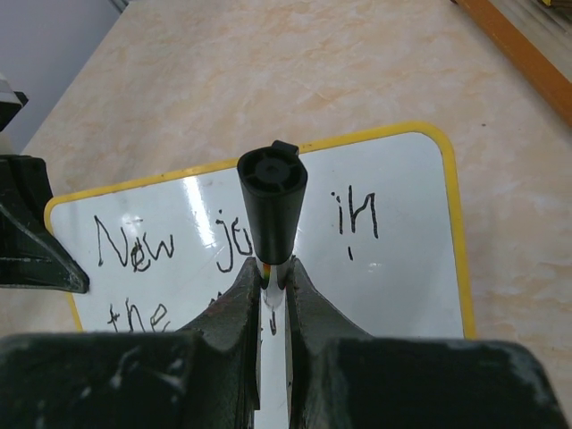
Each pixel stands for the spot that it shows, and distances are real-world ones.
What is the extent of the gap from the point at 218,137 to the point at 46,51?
504mm

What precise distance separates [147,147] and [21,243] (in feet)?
0.852

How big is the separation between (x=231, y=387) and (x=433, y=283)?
0.161 meters

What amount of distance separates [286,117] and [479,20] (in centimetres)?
22.7

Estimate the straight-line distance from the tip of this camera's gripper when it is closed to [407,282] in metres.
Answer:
0.088

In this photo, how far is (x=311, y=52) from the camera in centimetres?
46.5

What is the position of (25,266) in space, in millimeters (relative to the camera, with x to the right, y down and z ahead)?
(-212, 40, 281)

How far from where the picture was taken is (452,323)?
0.632 feet

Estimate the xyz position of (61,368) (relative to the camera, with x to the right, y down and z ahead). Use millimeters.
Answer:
(-21, 14, 32)

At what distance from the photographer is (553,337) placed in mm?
241

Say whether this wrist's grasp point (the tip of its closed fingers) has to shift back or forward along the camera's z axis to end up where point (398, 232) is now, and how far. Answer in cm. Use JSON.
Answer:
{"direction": "forward", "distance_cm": 4.4}

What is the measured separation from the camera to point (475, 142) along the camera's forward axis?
1.064 feet

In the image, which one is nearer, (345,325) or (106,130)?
(345,325)

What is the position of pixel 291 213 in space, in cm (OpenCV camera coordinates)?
(0.1, -0.1, 7.8)

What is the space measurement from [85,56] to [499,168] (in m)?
0.825

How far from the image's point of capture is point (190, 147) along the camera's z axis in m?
0.471

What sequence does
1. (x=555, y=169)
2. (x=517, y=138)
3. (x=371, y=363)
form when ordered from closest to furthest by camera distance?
(x=371, y=363), (x=555, y=169), (x=517, y=138)

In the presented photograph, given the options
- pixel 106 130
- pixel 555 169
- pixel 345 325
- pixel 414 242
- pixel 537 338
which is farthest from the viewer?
pixel 106 130

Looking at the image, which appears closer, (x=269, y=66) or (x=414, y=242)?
(x=414, y=242)

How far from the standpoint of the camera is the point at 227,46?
1.790 feet

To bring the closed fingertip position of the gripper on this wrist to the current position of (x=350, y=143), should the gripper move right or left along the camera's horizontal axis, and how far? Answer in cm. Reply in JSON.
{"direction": "right", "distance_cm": 3.9}

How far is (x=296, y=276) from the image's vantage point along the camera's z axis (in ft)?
0.407

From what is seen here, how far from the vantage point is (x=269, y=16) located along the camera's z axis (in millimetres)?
539

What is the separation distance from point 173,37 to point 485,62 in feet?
1.680

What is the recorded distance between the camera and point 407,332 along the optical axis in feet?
0.662

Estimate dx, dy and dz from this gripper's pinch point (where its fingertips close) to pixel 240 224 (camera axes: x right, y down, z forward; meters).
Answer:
(-0.025, -0.016, 0.074)

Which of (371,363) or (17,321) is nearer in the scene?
(371,363)
